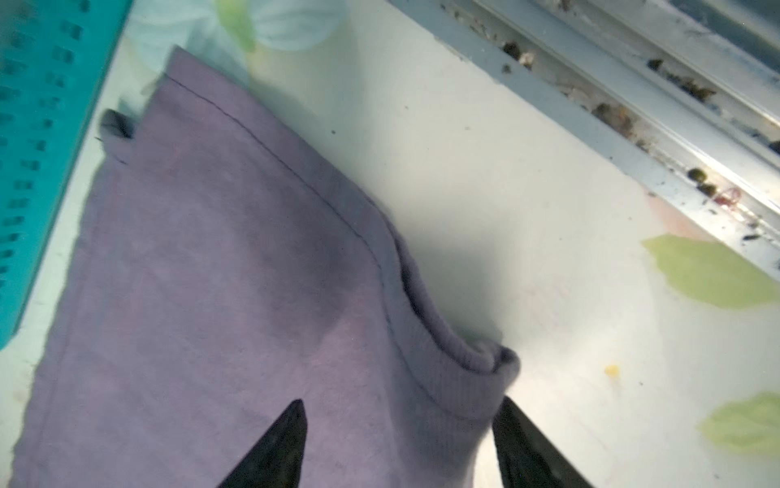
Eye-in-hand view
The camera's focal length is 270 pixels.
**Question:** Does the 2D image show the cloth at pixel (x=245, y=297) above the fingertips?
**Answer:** yes

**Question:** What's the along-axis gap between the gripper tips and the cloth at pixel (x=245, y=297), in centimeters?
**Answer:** 4.3

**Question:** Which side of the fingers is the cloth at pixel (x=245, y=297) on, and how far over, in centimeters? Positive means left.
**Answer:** +7.1

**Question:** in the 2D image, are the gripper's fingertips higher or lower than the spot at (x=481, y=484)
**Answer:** higher

